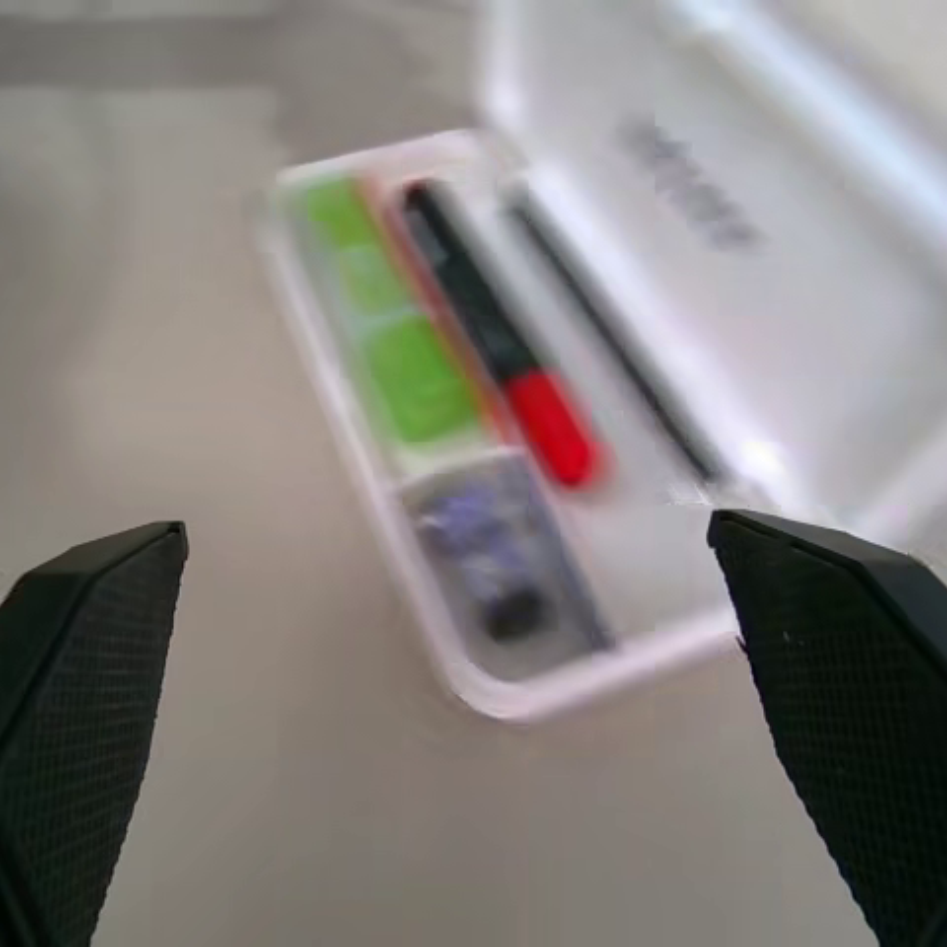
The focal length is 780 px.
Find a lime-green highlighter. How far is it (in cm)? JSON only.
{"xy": [423, 385], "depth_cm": 24.0}
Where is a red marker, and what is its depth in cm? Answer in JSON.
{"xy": [549, 423], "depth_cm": 22.1}
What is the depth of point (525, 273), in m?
0.269
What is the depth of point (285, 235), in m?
0.296
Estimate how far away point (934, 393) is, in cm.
14.8
